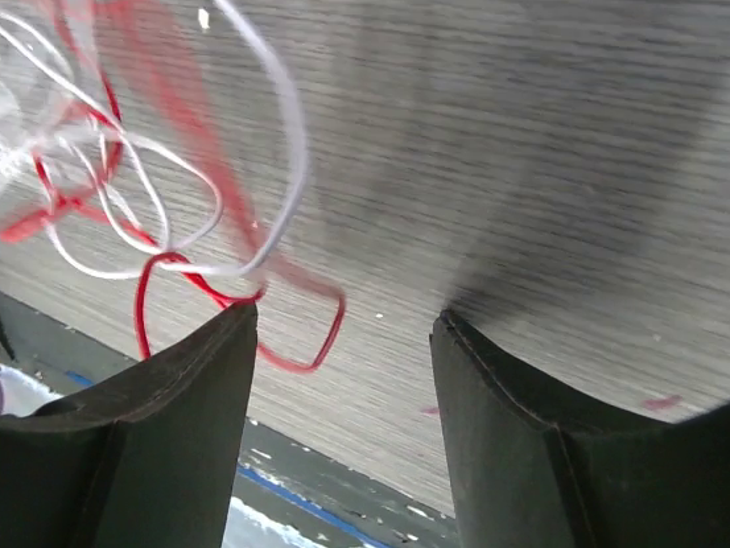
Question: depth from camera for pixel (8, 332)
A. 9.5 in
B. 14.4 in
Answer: B. 14.4 in

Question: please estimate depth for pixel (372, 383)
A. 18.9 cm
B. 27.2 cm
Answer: A. 18.9 cm

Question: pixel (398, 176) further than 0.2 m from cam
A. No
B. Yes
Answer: A. No

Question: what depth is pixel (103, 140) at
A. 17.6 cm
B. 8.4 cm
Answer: A. 17.6 cm

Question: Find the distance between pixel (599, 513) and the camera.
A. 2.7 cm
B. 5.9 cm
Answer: B. 5.9 cm

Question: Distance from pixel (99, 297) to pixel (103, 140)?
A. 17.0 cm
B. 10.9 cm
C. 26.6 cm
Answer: B. 10.9 cm

